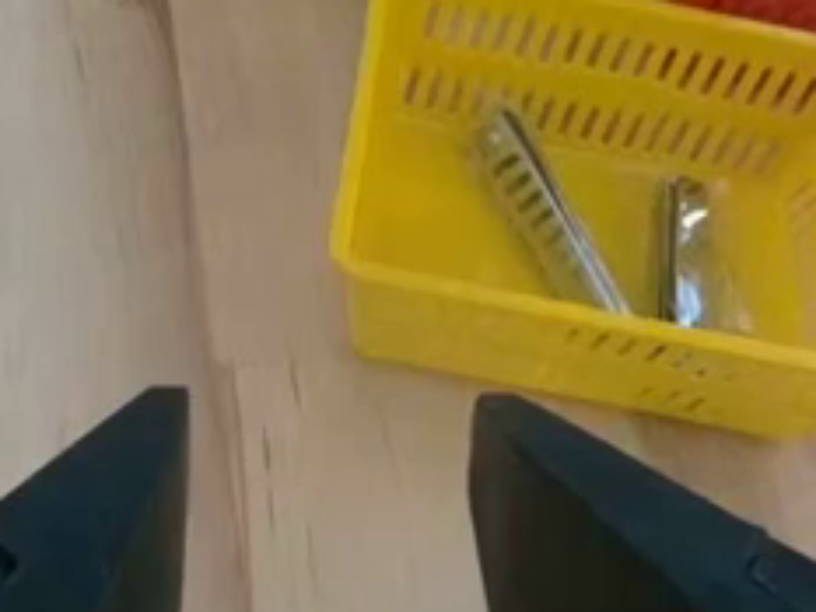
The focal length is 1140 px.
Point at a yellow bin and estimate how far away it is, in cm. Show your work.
Position in the image: (656, 89)
Edges: (630, 405), (707, 14)
Apparent span = √((707 − 630)² + (405 − 14)²) = 399 px
Actual span ≈ 11.4 cm
Depth = focal length × actual span / apparent span = 1140 × 11.4 / 399 = 32.6 cm
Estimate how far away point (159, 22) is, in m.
0.378
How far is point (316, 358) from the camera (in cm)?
31.3
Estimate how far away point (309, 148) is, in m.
0.354
